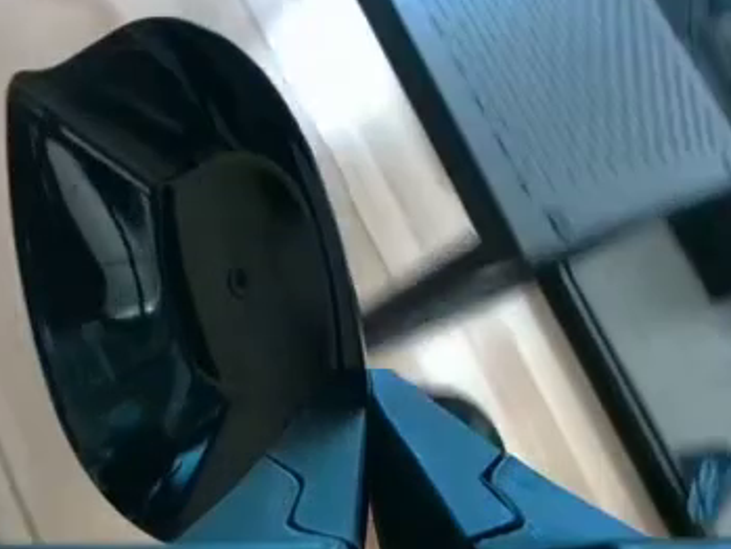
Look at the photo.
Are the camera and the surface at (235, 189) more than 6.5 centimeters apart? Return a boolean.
True
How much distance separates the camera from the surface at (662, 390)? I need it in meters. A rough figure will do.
Approx. 2.15 meters.
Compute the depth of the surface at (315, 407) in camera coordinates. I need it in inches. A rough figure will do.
Approx. 3 inches.
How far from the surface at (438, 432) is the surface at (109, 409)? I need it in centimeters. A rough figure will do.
Approx. 8 centimeters.
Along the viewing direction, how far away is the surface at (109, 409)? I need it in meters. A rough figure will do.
Approx. 0.13 meters.
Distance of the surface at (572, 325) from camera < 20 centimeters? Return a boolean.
False
